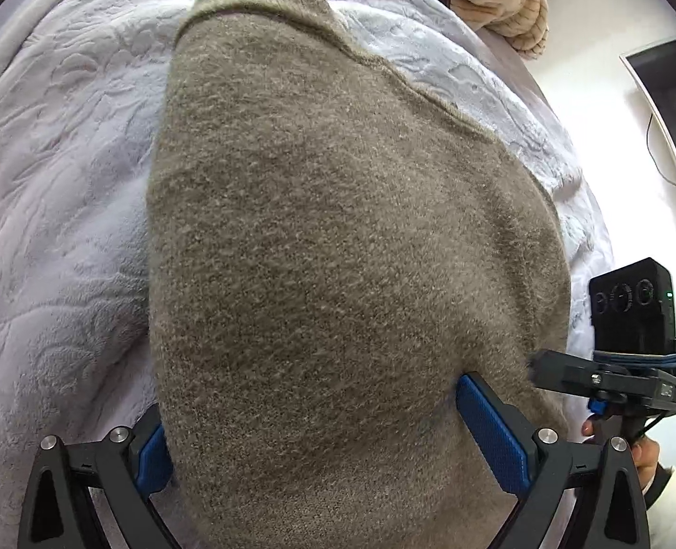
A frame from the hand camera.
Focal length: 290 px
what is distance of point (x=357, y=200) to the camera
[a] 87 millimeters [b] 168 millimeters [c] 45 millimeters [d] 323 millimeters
a
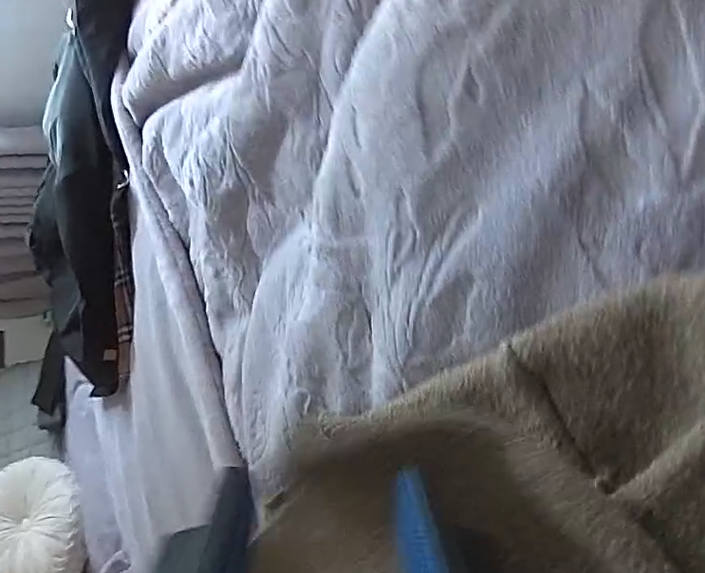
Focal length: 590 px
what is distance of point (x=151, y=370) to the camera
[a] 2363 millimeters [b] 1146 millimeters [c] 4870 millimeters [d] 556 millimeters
d
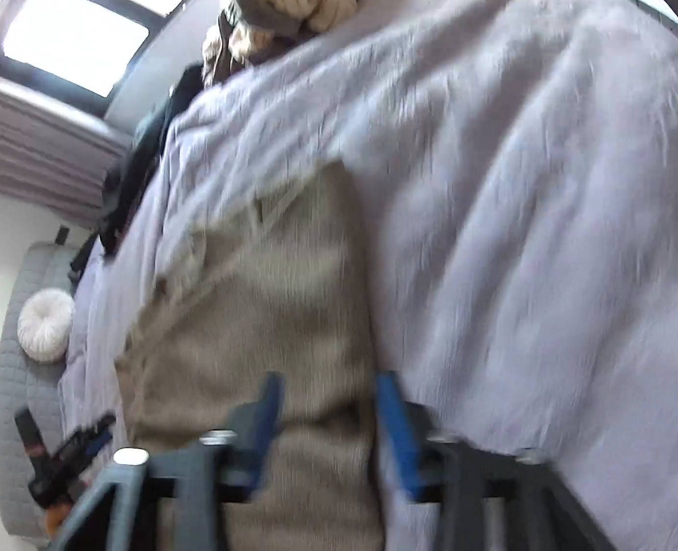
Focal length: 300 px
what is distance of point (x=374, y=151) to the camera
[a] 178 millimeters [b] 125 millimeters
a
